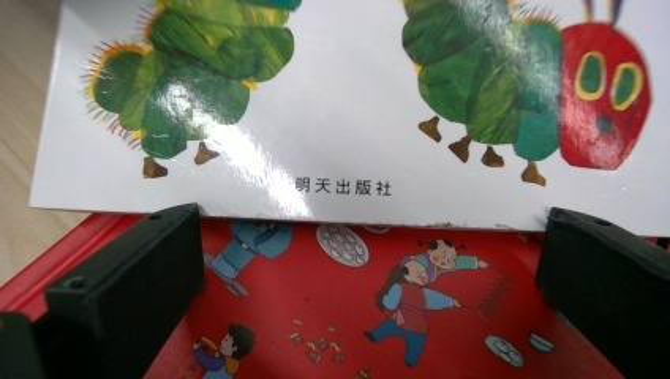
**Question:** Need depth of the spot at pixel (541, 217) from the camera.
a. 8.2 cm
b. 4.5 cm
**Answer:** a

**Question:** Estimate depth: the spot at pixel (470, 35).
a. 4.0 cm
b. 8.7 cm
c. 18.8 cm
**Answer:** b

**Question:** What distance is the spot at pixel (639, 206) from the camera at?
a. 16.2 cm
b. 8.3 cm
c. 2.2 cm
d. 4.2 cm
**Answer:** b

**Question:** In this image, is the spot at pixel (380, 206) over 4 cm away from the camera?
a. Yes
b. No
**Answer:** a

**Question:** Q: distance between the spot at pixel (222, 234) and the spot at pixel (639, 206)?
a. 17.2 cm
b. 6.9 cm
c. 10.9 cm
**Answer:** c

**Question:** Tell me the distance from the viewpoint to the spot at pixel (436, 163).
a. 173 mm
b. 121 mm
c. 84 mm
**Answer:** c

